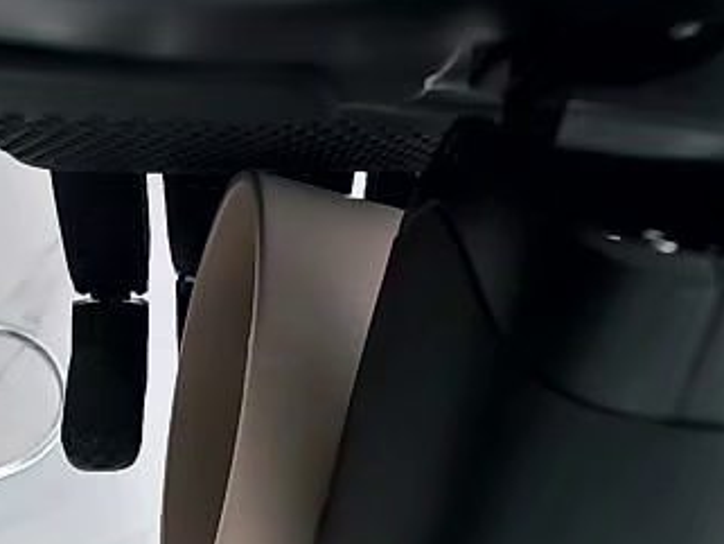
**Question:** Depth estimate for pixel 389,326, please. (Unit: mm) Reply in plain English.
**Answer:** It's roughly 74 millimetres from the lens.

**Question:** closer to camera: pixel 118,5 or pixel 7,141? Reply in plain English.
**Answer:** Pixel 118,5 is closer.

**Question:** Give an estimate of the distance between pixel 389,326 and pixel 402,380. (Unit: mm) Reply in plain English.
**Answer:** ~6 millimetres

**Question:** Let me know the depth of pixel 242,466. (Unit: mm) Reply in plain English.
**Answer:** Roughly 94 millimetres from the viewpoint.

